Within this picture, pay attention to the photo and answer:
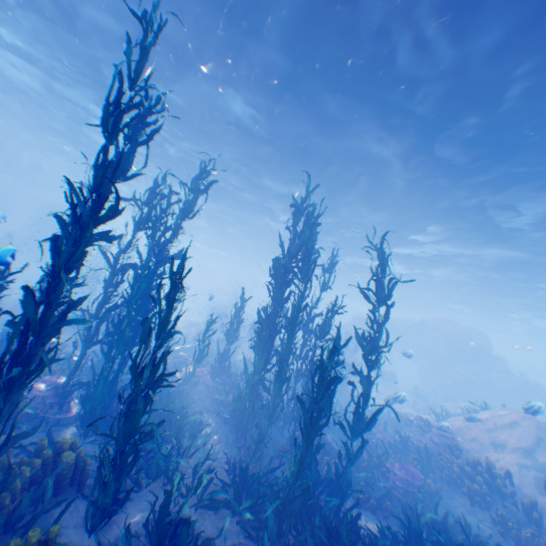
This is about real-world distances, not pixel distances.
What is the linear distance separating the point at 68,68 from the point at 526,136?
19286 mm

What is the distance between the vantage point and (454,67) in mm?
8265

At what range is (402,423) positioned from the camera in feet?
44.5

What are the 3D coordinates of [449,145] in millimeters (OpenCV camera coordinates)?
(6935, -5024, 11132)

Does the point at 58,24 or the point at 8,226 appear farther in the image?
the point at 8,226

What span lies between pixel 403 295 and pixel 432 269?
48.5 ft

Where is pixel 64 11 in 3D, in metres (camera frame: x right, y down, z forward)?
(-7.59, -9.51, 10.28)

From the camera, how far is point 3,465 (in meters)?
4.60

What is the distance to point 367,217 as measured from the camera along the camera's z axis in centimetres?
1930

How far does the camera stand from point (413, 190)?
14785 millimetres

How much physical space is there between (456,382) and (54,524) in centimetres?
3108

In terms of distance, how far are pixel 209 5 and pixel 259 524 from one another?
13.4 metres

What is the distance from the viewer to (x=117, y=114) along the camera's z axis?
4304 millimetres

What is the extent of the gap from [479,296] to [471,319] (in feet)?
49.0

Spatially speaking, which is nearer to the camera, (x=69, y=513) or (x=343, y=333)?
(x=69, y=513)

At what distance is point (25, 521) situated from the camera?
4472 millimetres

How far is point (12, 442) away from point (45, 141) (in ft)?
86.9

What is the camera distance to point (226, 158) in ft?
56.2

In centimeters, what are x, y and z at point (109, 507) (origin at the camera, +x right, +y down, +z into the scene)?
(-254, 365, 444)

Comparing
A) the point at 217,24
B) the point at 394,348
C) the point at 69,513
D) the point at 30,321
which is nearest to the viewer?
the point at 30,321

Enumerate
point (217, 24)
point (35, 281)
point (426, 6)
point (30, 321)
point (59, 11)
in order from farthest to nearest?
point (35, 281) → point (59, 11) → point (217, 24) → point (426, 6) → point (30, 321)

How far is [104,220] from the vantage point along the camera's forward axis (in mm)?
4336

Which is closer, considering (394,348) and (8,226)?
(8,226)
